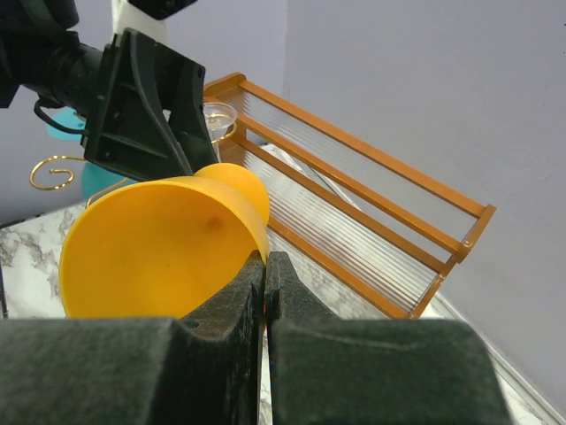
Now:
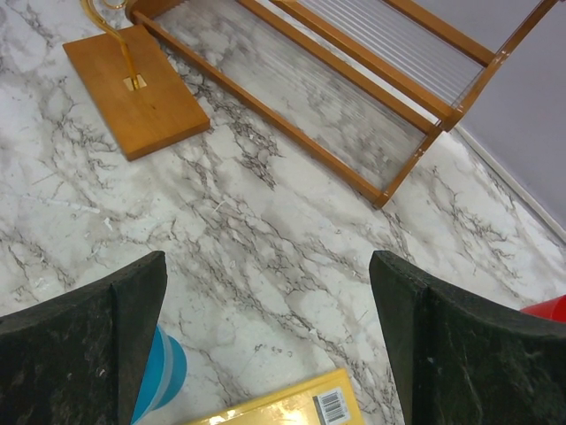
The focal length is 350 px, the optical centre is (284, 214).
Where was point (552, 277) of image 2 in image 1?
out of view
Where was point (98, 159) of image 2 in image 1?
hidden
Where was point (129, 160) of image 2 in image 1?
hidden
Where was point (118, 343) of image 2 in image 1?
on the gripper
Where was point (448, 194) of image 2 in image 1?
hidden
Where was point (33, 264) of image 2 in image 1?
out of view
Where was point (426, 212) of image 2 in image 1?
hidden
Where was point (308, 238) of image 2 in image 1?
hidden
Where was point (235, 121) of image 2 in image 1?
hidden
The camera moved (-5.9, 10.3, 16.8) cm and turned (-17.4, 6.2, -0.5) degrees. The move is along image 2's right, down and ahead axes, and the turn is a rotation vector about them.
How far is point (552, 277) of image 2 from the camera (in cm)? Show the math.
In image 1: out of view, so can't triangulate
Depth ≈ 49.2 cm
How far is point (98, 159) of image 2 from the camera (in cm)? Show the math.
In image 1: hidden, so can't triangulate
Depth ≈ 44.6 cm
